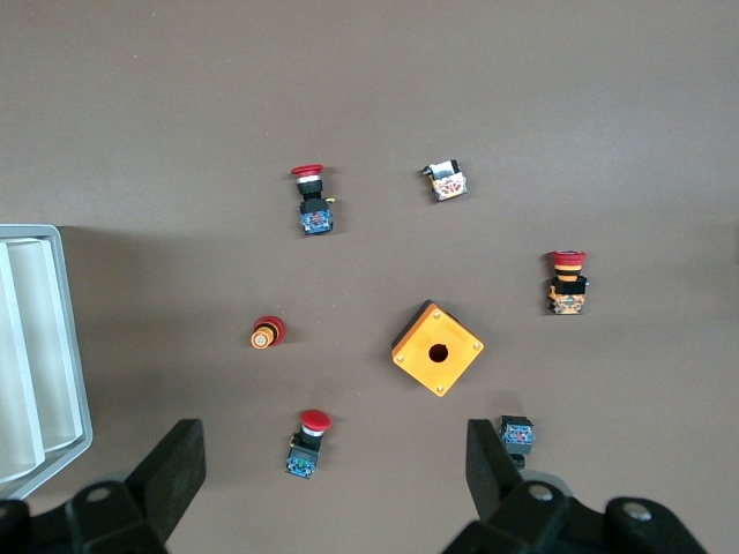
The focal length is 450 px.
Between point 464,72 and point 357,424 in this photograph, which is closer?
point 464,72

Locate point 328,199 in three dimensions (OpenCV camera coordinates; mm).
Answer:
(-52, -97, 523)

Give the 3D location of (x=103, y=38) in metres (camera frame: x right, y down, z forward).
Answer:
(-0.311, -0.281, 0.511)

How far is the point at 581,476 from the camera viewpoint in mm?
581

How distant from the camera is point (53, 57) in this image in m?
0.513

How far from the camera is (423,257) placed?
54.4 centimetres

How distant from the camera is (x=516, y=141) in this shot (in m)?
0.527

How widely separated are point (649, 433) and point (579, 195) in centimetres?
32.2

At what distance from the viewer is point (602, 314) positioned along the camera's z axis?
0.554 metres

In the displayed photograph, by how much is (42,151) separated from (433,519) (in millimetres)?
670

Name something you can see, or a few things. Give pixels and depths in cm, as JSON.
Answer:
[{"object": "white tray", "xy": [36, 345], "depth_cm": 49.9}]

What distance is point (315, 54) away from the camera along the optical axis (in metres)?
0.514

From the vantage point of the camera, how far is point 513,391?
0.566 meters

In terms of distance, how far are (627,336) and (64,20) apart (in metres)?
0.768

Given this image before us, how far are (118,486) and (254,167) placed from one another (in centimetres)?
46.7

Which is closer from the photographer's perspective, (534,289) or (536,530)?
(536,530)

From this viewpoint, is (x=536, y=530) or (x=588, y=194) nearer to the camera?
(x=536, y=530)

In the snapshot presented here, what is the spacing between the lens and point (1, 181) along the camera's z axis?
1.744 feet
